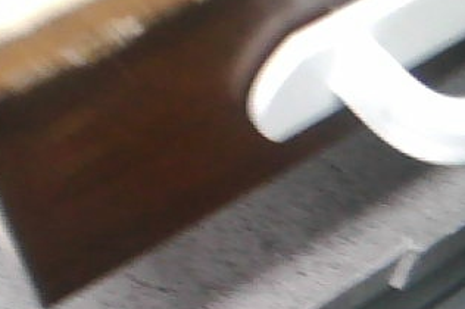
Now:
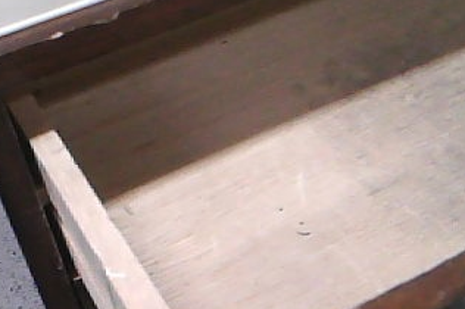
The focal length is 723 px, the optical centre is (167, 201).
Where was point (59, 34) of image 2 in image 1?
out of view
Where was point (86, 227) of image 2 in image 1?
out of view
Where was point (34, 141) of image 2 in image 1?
out of view
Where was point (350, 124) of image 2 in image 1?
out of view
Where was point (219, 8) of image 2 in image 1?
out of view
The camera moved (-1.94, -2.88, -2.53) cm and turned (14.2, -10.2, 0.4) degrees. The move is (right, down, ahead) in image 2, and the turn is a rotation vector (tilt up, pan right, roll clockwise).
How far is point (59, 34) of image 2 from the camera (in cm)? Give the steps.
In image 1: out of view, so can't triangulate
Estimated depth ≈ 21.3 cm
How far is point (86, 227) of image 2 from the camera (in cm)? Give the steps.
In image 1: out of view, so can't triangulate
Estimated depth ≈ 20.2 cm
